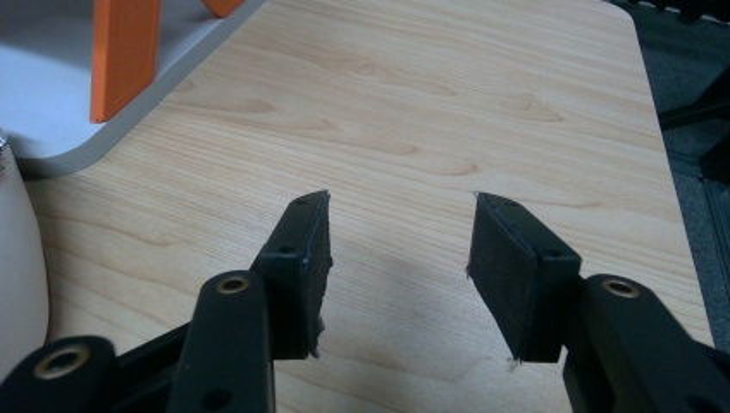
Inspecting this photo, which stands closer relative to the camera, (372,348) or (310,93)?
(372,348)

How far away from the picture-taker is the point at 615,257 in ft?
0.566

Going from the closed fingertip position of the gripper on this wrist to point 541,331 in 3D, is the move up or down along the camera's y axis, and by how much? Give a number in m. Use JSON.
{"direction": "down", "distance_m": 0.017}

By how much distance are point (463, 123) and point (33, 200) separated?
21.5 cm

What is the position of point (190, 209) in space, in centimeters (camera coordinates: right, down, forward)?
(-7.7, 0.1, 16.6)

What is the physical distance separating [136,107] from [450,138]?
0.166 m

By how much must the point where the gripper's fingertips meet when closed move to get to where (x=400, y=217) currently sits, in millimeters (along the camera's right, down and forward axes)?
(8, -3, 62)

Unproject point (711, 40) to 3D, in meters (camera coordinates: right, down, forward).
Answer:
(1.425, -0.683, 1.523)

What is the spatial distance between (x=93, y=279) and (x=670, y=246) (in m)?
0.255

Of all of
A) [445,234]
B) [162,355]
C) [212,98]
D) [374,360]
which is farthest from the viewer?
[212,98]

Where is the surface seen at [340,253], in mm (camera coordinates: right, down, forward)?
(-10, 20, 161)

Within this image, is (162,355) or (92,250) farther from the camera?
(92,250)

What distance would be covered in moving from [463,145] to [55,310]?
0.196 metres

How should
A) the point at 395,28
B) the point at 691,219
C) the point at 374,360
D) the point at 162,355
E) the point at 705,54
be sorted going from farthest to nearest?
the point at 705,54, the point at 691,219, the point at 395,28, the point at 374,360, the point at 162,355

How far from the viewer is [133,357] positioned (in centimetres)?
6.5

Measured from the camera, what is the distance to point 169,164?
0.180 m

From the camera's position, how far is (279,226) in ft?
0.288

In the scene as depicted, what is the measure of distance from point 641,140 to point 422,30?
0.160 meters

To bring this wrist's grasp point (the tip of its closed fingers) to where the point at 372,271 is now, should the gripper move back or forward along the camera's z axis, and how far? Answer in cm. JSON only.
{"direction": "forward", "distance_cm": 4.5}

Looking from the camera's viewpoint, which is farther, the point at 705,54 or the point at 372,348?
the point at 705,54

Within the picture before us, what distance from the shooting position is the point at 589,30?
0.971 feet

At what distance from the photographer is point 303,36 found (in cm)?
25.3

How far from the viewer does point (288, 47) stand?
9.61 inches

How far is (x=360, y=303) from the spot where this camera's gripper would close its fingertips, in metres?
0.048

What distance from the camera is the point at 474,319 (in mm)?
149

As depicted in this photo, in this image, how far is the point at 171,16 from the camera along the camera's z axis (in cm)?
23.4

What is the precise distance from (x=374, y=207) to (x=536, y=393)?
0.098 meters
